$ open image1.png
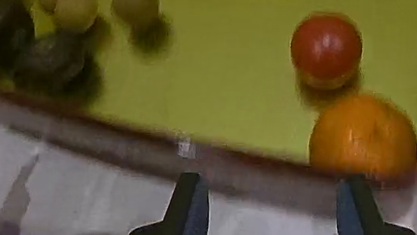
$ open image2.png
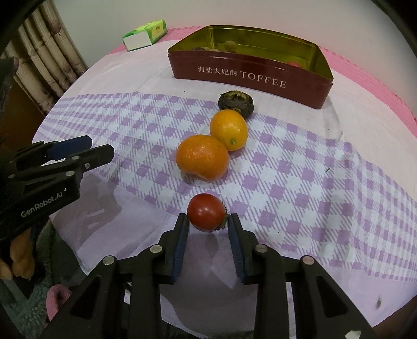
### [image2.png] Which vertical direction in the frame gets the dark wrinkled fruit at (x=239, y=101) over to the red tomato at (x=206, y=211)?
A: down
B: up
A

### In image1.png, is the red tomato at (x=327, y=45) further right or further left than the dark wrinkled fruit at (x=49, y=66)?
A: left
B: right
B

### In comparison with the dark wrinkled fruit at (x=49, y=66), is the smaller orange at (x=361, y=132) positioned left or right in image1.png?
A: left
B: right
B

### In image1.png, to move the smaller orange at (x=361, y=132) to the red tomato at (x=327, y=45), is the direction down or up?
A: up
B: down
A

